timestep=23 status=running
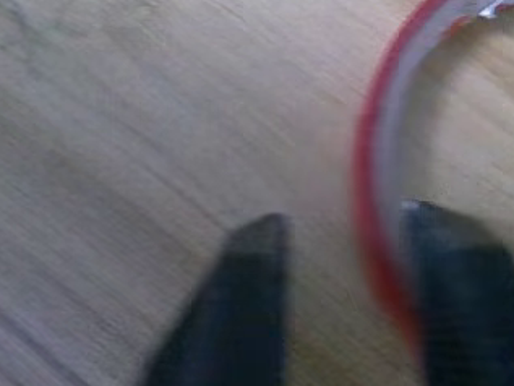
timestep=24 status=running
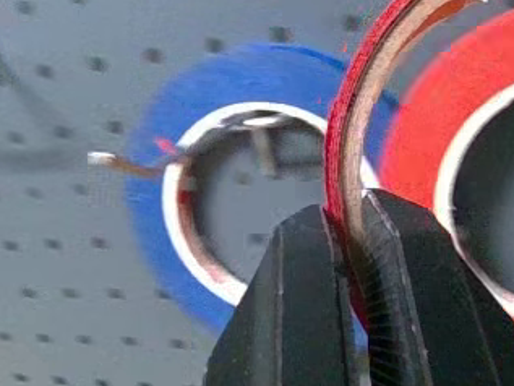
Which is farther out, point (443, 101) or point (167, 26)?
Point (167, 26), it's more distant.
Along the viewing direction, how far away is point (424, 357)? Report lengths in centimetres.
The camera is 6.5 centimetres from point (424, 357).
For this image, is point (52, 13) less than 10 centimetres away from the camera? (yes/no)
no
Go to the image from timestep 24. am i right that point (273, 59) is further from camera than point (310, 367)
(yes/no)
yes
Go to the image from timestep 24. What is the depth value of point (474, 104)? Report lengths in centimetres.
Roughly 15.8 centimetres.
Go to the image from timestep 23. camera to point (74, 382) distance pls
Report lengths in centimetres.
About 11.2 centimetres from the camera.
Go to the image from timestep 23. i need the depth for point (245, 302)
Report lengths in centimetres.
Somewhere near 7.7 centimetres.
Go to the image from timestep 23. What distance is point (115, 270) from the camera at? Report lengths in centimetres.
11.5 centimetres, roughly.
